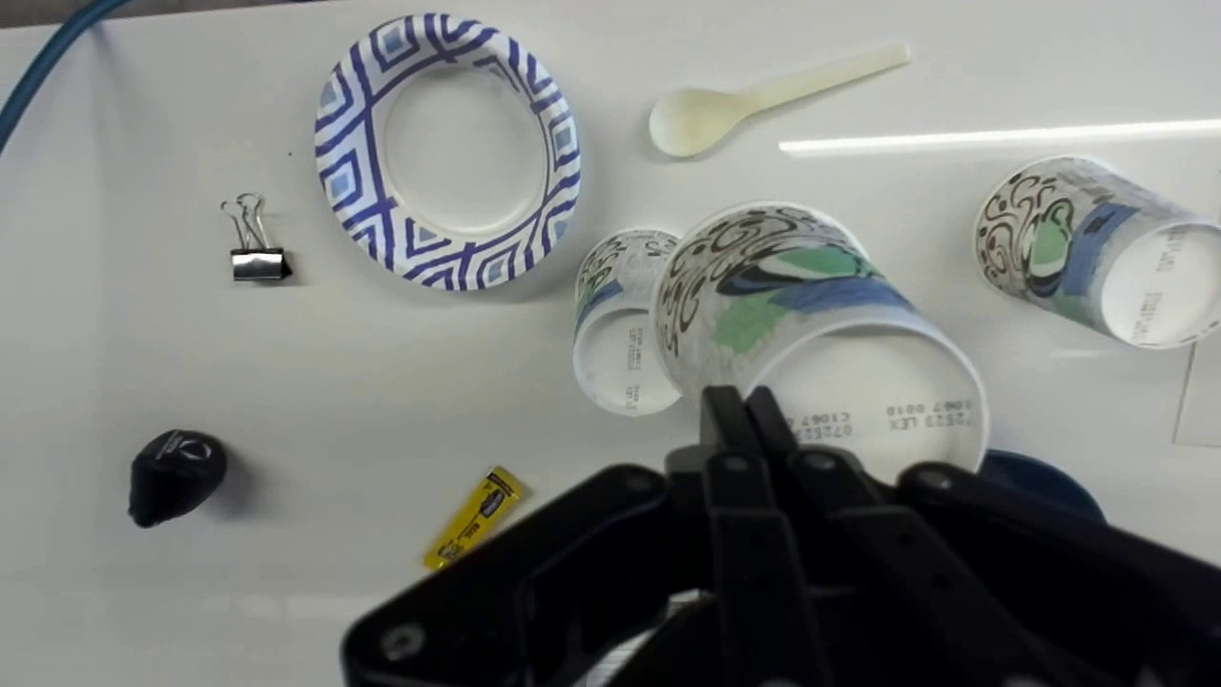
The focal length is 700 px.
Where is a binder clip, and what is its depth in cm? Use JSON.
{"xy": [260, 265], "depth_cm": 45.1}
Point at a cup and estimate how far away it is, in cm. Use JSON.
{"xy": [625, 354], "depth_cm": 35.2}
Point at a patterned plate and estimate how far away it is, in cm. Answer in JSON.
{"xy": [349, 143], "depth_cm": 40.5}
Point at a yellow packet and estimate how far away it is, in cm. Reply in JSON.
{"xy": [474, 520], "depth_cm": 52.0}
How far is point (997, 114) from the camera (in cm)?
39.2
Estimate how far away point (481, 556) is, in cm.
10.1
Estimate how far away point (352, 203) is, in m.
0.41
